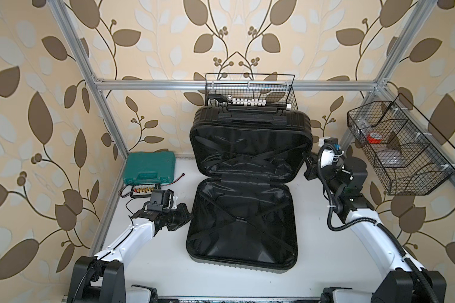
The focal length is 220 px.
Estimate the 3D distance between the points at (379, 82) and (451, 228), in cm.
60.5
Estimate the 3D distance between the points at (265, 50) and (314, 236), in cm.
78.5
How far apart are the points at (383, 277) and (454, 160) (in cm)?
47.0
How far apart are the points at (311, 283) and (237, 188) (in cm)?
47.3
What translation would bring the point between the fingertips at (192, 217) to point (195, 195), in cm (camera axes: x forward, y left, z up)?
6.8, -0.5, 8.3
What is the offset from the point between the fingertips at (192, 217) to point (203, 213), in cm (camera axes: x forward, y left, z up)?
11.6, -3.4, -0.2
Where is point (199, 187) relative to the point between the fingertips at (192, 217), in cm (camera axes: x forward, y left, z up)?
11.0, -1.7, 11.6
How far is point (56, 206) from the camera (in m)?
0.754
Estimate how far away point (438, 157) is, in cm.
65.5
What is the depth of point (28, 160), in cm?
64.9
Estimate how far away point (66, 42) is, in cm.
80.4
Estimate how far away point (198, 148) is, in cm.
83.8
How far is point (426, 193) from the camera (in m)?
0.691
